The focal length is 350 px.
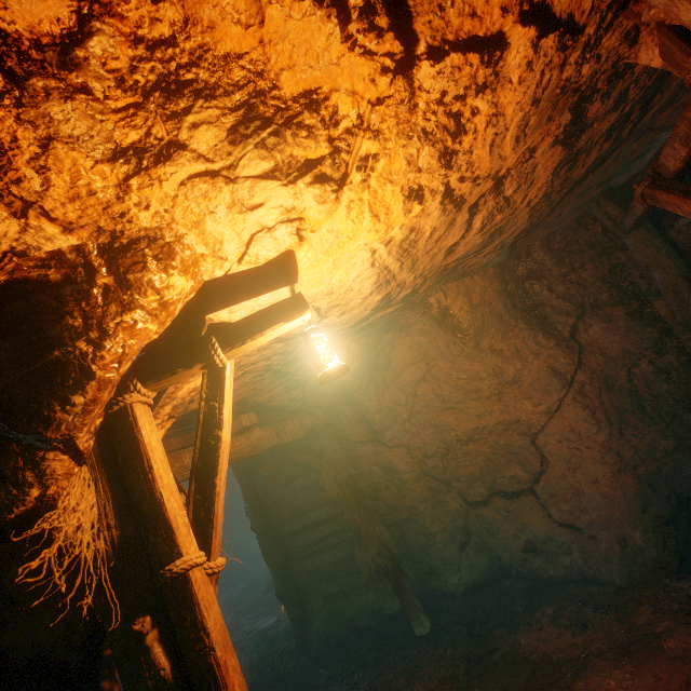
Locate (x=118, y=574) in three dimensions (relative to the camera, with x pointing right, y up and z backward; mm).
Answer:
(-1222, -1234, -1858)

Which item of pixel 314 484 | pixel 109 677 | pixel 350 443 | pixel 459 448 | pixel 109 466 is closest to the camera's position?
pixel 109 466

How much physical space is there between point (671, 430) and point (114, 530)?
20.8 feet

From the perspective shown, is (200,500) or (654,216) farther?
(654,216)

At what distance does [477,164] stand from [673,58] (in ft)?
4.06

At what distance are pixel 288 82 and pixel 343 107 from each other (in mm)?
357

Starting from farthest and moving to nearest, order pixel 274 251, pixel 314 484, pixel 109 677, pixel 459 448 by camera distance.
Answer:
pixel 314 484
pixel 459 448
pixel 109 677
pixel 274 251

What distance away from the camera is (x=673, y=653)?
10.5ft

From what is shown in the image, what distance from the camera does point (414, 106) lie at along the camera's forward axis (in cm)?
189

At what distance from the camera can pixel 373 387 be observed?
6.19 meters

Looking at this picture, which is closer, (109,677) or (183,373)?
(183,373)

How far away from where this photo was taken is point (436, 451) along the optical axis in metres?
6.15

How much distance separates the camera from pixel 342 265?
291 cm

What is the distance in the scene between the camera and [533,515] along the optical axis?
17.8 feet

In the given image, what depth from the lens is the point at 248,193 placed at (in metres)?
1.91

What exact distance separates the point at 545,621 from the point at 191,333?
5.72m

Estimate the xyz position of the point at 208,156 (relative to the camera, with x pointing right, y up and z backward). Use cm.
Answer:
(-63, 87, -159)

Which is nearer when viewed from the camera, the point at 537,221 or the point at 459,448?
the point at 537,221

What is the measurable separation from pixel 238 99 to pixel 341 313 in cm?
243

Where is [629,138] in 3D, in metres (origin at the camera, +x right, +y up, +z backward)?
(2.93, 2.13, -3.55)

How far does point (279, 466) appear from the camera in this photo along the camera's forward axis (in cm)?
768

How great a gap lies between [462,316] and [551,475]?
272 cm

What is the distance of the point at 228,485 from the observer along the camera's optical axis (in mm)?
22656
